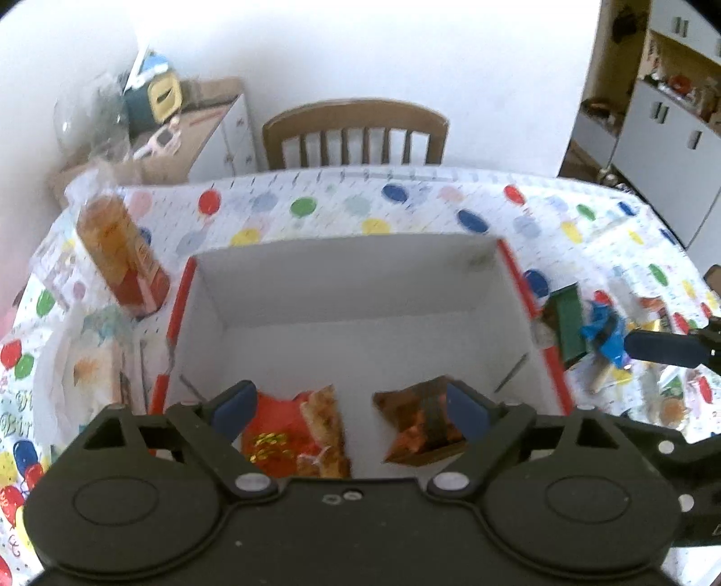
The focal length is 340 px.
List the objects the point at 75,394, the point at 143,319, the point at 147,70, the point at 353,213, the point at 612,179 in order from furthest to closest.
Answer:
the point at 612,179
the point at 147,70
the point at 353,213
the point at 143,319
the point at 75,394

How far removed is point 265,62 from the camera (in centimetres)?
82.2

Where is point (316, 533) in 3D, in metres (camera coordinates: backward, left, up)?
(-0.046, 0.006, -0.037)

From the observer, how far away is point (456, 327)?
0.337 meters

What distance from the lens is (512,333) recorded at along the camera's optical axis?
254 mm

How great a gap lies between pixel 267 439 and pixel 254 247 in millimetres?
152

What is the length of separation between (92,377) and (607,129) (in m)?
3.034

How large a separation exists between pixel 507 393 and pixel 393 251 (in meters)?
0.157

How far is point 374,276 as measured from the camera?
30.1 cm

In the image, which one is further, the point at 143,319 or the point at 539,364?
the point at 143,319

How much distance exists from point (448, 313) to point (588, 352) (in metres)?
0.173

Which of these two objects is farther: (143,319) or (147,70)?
(147,70)

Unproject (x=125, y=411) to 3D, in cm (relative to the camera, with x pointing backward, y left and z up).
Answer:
(-8.2, 7.0, -3.2)

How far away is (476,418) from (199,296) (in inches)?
9.54

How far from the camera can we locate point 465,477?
0.059m

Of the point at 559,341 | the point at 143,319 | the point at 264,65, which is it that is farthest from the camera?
the point at 264,65

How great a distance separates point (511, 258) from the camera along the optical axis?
0.260m

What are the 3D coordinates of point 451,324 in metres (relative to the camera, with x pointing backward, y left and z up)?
(-0.339, -0.100, -0.017)

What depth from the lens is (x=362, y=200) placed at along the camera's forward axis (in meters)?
0.472

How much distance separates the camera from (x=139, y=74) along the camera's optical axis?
0.608 meters

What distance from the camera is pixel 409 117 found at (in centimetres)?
69.5

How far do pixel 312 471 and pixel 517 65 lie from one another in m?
1.277

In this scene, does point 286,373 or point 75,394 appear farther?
point 286,373
